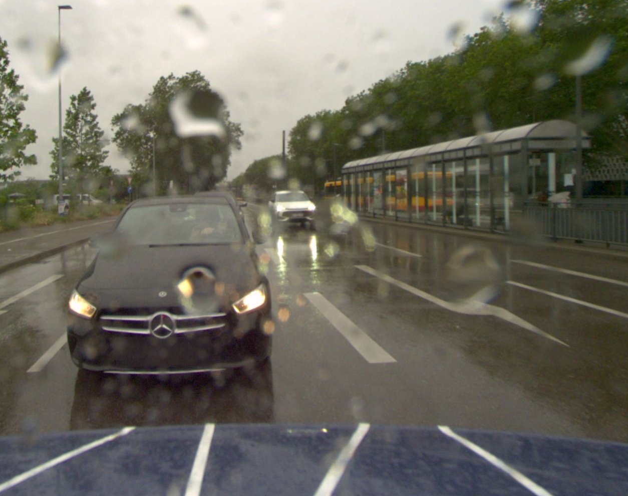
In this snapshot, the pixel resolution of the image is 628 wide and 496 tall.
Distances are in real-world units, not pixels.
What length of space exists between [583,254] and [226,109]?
57710 mm

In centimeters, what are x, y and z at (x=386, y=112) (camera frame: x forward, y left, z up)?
(6376, -910, 1838)

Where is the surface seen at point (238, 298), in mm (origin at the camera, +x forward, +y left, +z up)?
(3757, 653, -411)

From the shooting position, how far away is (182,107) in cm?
5513

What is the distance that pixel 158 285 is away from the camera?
366 cm

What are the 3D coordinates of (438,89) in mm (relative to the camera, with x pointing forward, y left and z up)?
(53329, -13025, 17696)

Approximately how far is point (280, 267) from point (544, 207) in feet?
22.9

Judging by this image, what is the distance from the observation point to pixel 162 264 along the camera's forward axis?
13.9ft

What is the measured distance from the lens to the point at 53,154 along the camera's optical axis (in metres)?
27.0

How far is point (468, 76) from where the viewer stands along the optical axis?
43.9 metres

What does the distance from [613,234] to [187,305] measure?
1038cm

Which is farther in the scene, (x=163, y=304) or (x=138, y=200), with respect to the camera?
(x=138, y=200)

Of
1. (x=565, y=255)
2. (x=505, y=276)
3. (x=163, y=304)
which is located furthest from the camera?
(x=565, y=255)

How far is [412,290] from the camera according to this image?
819cm

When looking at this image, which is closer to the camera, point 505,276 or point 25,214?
point 505,276

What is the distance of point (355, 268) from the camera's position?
33.7 ft

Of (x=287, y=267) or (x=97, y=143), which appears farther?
(x=97, y=143)

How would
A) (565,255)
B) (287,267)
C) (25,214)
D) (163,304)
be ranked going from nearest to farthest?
1. (163,304)
2. (287,267)
3. (565,255)
4. (25,214)

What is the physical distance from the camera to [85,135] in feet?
92.0

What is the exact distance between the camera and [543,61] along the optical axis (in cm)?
3651

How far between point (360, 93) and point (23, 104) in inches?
2285

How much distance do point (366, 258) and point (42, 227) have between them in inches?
646

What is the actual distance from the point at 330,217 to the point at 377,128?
3834cm
